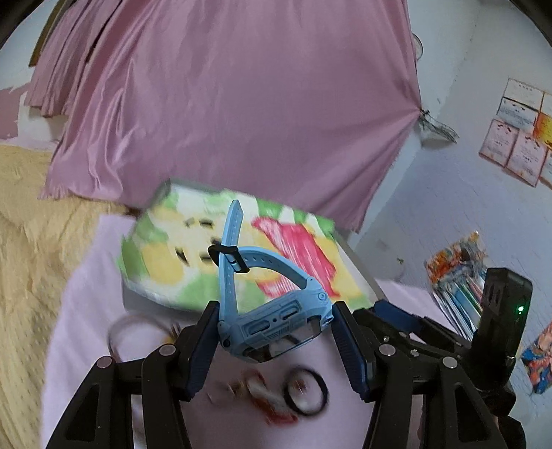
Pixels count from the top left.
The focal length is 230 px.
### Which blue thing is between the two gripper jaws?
A shiny blue loop-shaped band

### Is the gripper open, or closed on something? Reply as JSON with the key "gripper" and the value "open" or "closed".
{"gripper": "closed"}

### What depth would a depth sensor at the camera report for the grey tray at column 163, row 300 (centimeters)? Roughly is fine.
approximately 16 cm

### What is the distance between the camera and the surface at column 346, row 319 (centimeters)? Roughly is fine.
approximately 9 cm

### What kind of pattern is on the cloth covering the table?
The pale cloth has a repeating pattern of small purple marks.

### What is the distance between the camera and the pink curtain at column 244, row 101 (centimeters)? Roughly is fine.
approximately 84 cm

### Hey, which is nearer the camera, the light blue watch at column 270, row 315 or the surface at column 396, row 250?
the light blue watch at column 270, row 315

